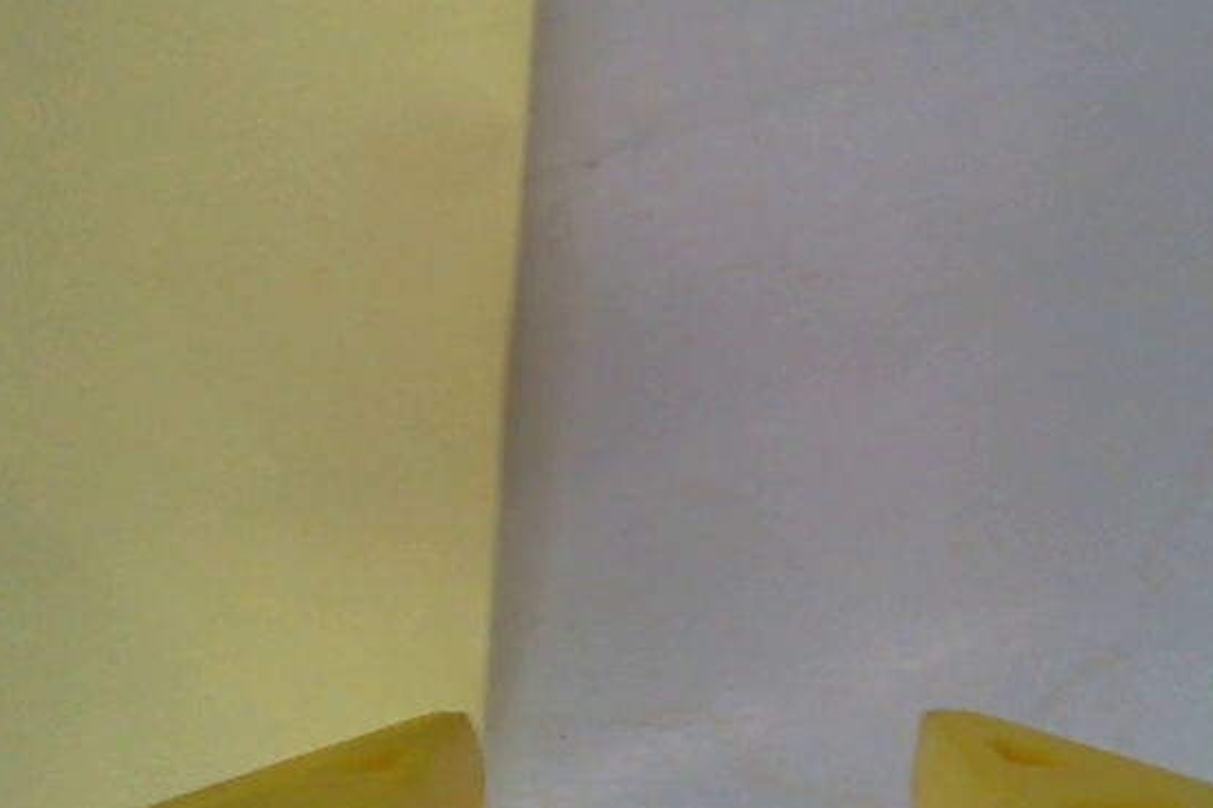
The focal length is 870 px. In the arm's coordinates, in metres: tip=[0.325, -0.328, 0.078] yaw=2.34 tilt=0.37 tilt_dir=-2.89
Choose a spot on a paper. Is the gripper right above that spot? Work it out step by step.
Paper: pixel (252, 115)
Going straight down, the gripper lands at: (633, 595)
Offset right in the picture ≈ -0.055 m
Offset up in the picture ≈ 0.078 m
Picture right, in the arm's axes = (cos(yaw), sin(yaw)) = (cos(2.34), sin(2.34)) = (-0.696, 0.718)
Picture up, in the arm's axes = (-sin(yaw), cos(yaw)) = (-0.718, -0.696)
Move = offset right × picture right + offset up × picture up = -0.055 × (-0.696, 0.718) + 0.078 × (-0.718, -0.696) = (-0.018, -0.094) m
New position = tip + move = (0.325, -0.328) + (-0.018, -0.094) = (0.307, -0.422) m
Distance to move = √((-0.018)² + (-0.094)²) = 0.096 m
Lined up (within 0.02 m)? 0.096 ≥ 0.02, so no
